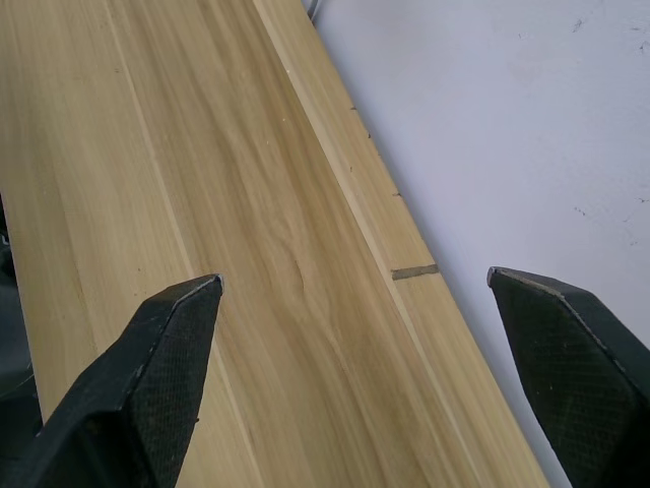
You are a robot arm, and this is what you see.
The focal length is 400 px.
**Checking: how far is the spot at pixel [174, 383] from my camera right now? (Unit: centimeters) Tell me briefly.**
That's 7.1 cm.

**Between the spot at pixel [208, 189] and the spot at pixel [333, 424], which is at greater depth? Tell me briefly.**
The spot at pixel [208, 189], by depth.

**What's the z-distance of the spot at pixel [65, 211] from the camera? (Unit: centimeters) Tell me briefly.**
Approximately 28.9 cm.

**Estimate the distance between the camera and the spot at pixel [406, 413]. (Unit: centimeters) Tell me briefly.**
Maybe 29.7 cm.

